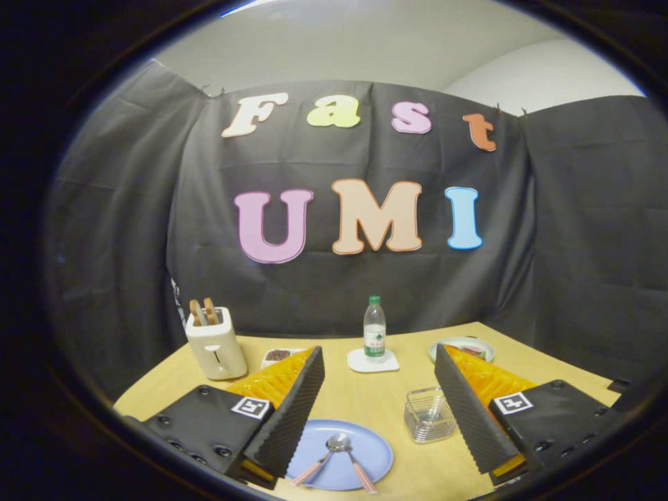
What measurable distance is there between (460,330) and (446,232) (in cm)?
43.1

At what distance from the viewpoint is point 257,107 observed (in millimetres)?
771

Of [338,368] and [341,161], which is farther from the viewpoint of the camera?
[341,161]

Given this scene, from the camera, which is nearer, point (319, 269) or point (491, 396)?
point (491, 396)

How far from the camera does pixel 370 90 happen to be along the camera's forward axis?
0.764 m

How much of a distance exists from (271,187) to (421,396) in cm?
85.2

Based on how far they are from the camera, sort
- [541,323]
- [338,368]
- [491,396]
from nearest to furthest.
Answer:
[491,396] < [338,368] < [541,323]

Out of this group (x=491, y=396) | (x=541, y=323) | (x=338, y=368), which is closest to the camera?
(x=491, y=396)

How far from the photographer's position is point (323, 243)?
788 mm

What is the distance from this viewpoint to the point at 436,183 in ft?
2.565

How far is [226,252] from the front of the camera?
0.792 meters

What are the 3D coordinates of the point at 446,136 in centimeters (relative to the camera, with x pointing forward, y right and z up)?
(77.5, 44.6, 57.3)

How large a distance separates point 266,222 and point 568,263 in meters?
1.242

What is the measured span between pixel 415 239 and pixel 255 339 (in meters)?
0.713

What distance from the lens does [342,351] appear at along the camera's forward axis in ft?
2.095

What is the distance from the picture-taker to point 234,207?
2.583 feet

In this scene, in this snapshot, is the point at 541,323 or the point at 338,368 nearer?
the point at 338,368

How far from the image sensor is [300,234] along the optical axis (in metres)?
0.787

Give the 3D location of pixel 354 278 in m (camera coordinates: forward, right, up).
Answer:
(0.791, 0.070, -0.113)

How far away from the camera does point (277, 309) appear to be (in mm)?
800

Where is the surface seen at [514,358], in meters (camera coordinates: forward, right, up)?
(0.415, 0.484, -0.352)

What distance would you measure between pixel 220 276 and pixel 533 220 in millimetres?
1385

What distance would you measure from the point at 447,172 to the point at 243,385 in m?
0.952
